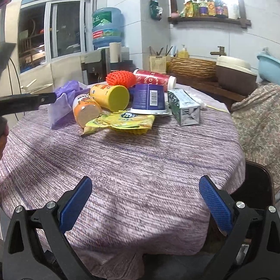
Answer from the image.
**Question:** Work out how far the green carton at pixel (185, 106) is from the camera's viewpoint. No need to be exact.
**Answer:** about 24 cm

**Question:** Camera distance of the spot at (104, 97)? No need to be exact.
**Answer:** about 30 cm

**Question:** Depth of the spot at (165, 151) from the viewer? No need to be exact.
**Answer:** about 20 cm

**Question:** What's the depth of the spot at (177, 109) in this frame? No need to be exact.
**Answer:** about 26 cm

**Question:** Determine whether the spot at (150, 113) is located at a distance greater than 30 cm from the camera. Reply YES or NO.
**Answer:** NO

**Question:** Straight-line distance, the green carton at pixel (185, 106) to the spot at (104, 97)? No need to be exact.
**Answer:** about 19 cm

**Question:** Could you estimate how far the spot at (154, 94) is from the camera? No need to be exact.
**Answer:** about 25 cm

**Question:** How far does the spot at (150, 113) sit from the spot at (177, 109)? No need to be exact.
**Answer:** about 6 cm

